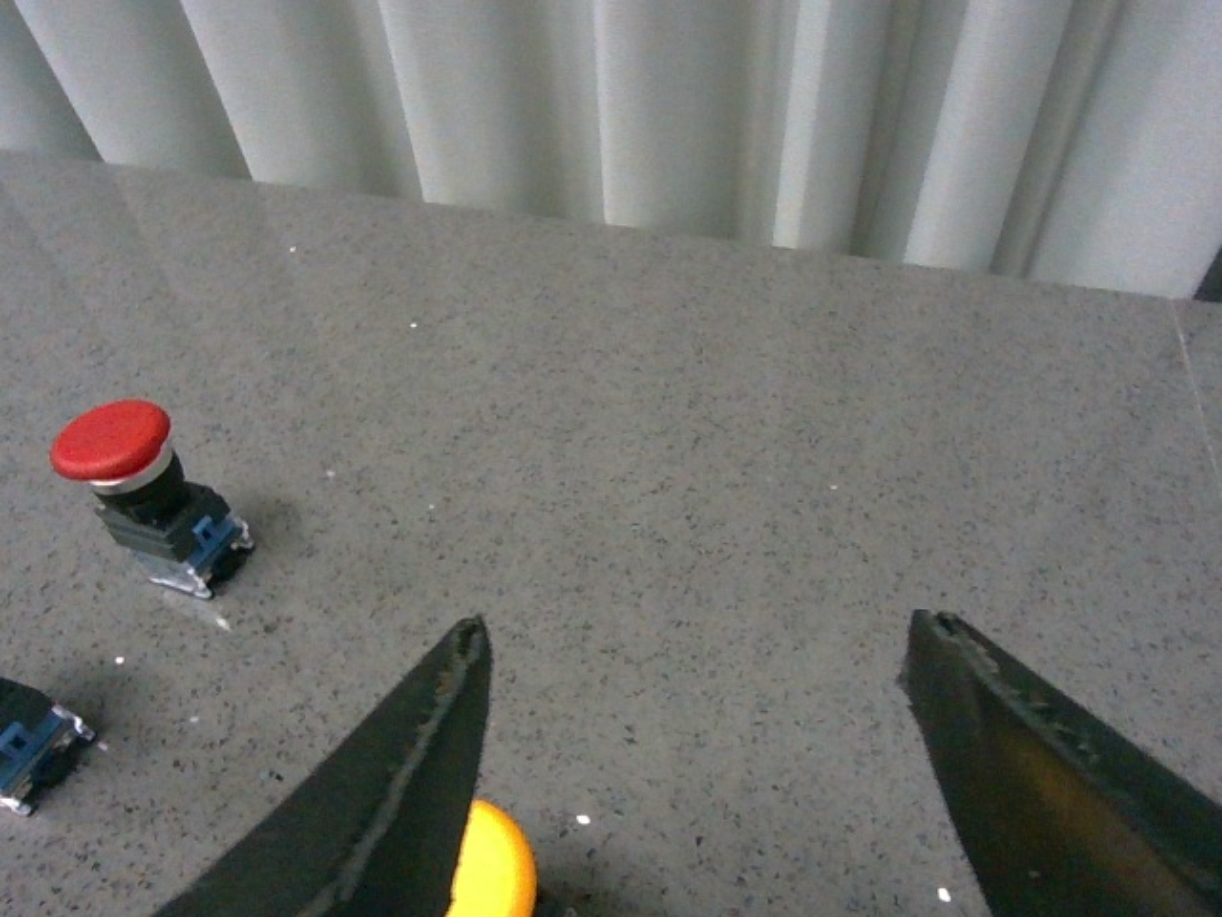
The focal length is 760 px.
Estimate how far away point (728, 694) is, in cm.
26.9
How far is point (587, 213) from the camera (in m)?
0.55
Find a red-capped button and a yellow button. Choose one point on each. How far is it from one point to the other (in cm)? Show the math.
Red-capped button: at (117, 438), depth ≈ 26.5 cm
Yellow button: at (493, 877), depth ≈ 16.0 cm
Gap across the image ≈ 17.8 cm
Depth gap = 26.5 - 16.0 = 10.5 cm
Distance = sqrt(gap across the image^2 + depth gap^2) = sqrt(17.8^2 + 10.5^2) = 20.7 cm
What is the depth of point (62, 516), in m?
0.35
